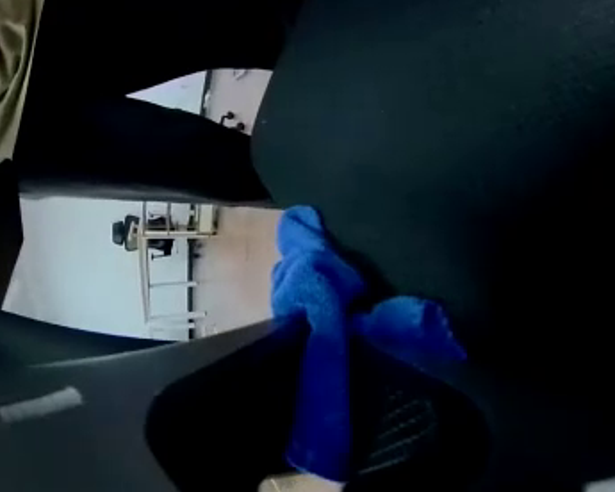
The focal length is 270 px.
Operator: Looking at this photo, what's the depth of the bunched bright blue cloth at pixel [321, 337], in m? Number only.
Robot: 0.102
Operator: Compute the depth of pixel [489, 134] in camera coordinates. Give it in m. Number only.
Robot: 0.076
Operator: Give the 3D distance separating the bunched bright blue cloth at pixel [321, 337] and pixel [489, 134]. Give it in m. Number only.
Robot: 0.095
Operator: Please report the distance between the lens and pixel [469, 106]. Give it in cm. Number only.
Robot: 8.0
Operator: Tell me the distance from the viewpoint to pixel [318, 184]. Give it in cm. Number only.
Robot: 15.0
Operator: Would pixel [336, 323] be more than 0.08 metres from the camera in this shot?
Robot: yes
